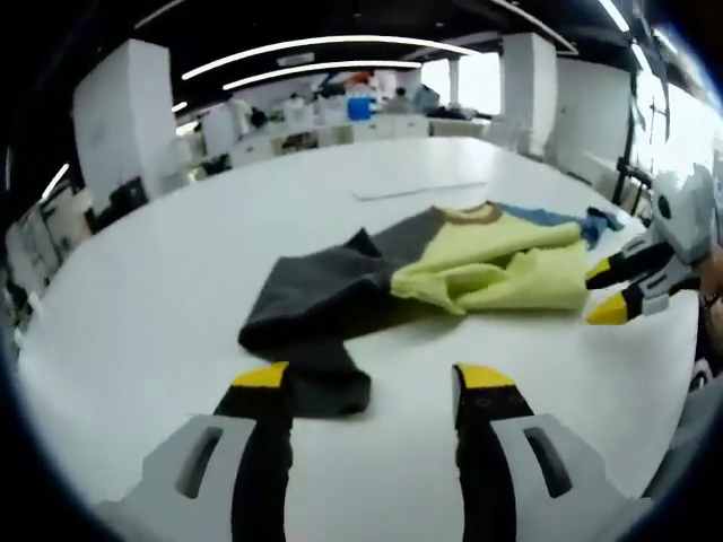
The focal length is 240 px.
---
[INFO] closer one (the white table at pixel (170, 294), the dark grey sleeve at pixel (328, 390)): the dark grey sleeve
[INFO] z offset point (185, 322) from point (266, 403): 14.3 cm
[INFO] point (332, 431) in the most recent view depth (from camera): 13.6 cm
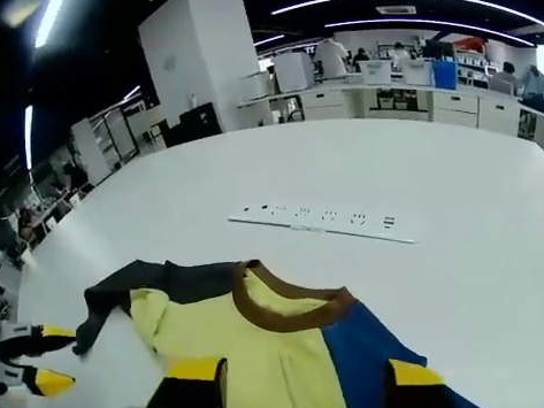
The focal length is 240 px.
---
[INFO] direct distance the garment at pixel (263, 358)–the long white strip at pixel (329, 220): 21.1 cm
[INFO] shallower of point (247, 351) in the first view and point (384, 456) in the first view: point (384, 456) in the first view
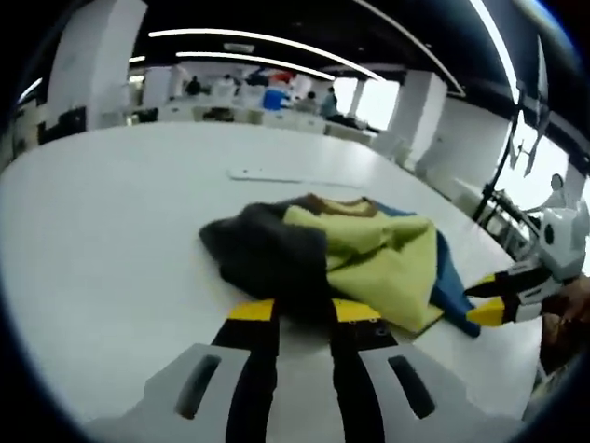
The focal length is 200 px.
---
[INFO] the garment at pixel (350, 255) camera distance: 16.8 cm
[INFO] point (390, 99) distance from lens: 405.4 cm
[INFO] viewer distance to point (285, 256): 12.6 cm
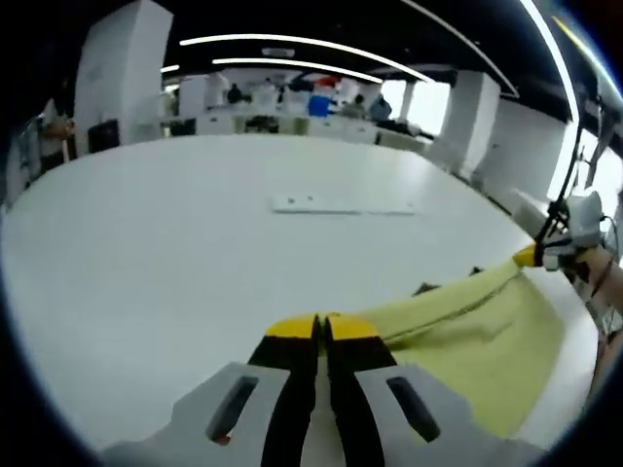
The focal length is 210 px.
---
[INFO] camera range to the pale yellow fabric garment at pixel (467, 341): 13.6 cm
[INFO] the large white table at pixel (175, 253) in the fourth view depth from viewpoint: 18.6 cm
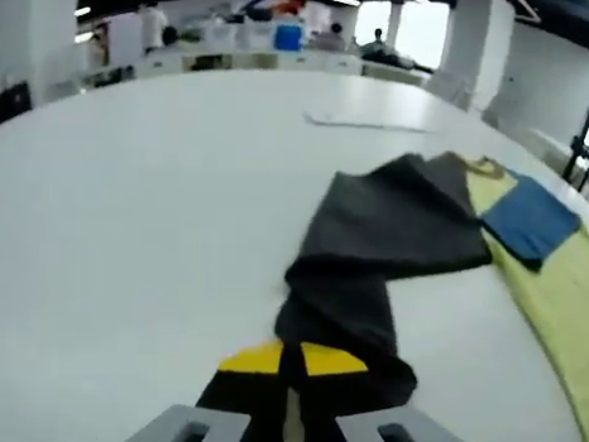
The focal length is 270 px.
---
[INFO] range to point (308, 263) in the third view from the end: 12.2 cm
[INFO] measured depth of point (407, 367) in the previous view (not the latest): 6.0 cm
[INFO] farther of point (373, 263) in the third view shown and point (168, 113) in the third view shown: point (168, 113) in the third view shown
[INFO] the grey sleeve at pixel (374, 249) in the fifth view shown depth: 17.3 cm
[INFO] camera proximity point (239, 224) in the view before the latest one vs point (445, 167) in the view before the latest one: point (239, 224) in the view before the latest one
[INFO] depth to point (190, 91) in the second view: 254.7 cm
